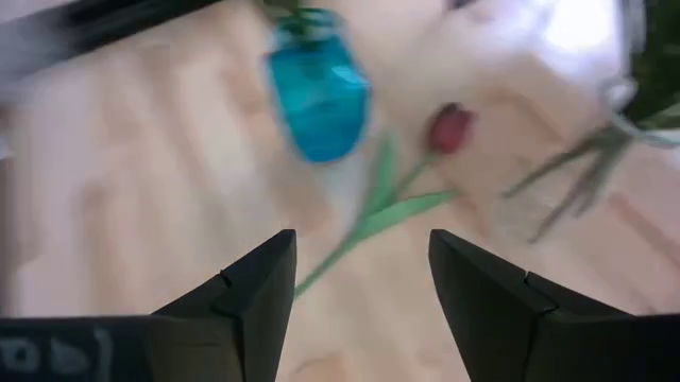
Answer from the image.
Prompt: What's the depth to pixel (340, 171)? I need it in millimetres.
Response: 317 mm

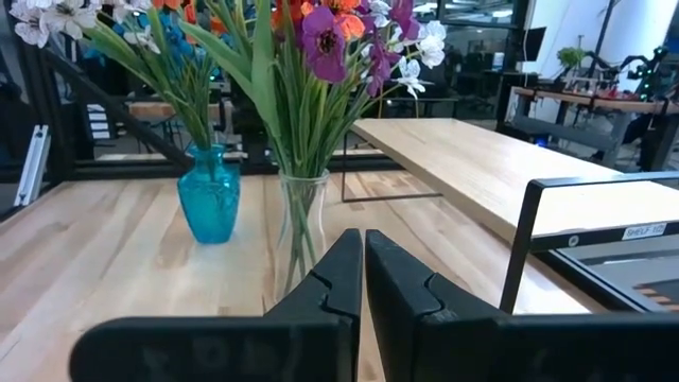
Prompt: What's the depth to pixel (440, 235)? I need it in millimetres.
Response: 510 mm

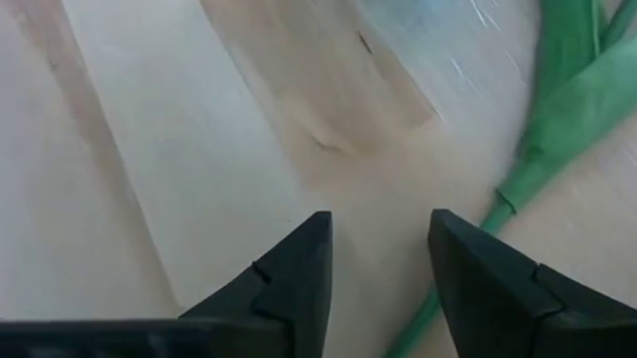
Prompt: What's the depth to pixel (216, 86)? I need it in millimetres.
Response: 98 mm

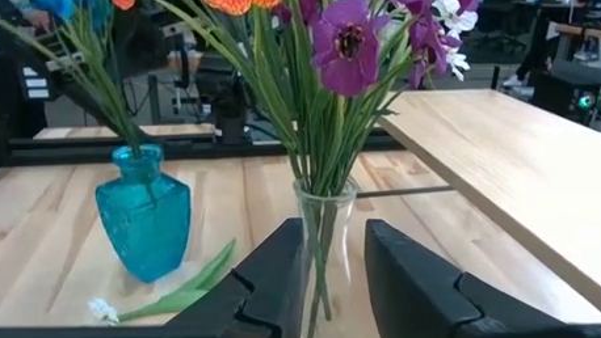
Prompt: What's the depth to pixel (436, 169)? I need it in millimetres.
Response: 341 mm

